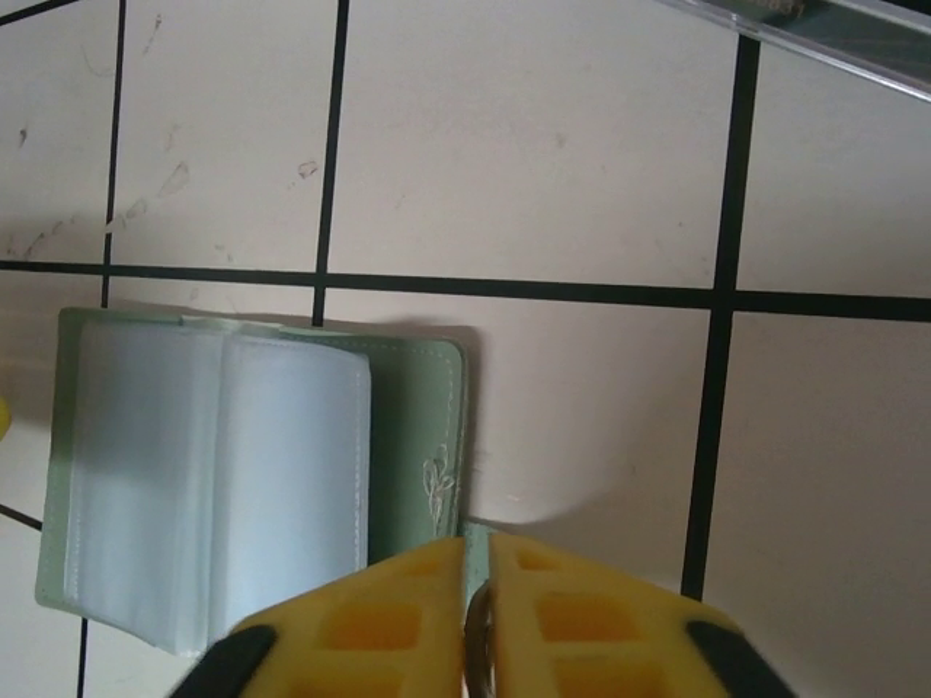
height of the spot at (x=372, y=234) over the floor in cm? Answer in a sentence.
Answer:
It's 0.0 cm up.
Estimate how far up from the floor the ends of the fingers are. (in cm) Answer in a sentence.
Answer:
The tips are 3.5 cm up.
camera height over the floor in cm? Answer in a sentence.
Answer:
It's 11.8 cm up.
